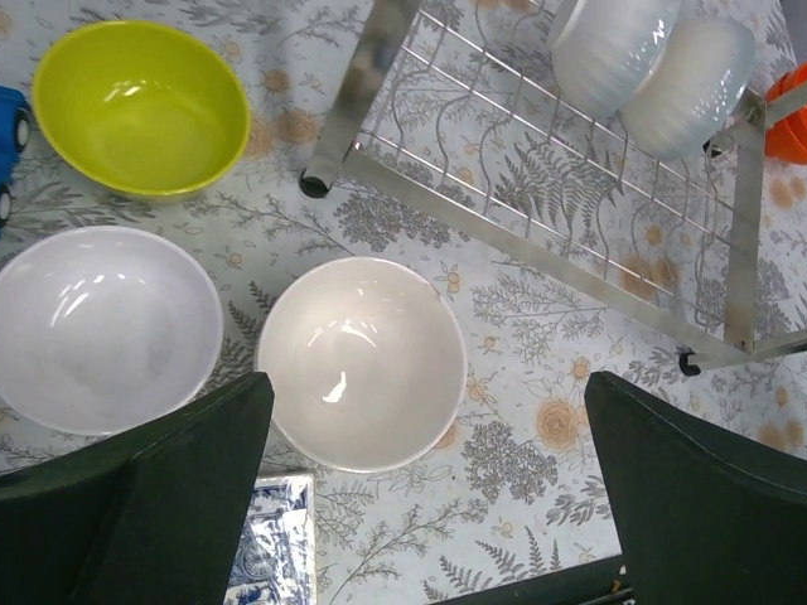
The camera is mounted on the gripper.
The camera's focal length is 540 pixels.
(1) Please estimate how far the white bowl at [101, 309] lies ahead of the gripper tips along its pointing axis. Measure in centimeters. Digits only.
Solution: 11.9
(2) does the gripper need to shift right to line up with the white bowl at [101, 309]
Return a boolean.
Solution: false
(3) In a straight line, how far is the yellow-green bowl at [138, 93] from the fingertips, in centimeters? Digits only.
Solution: 31.9
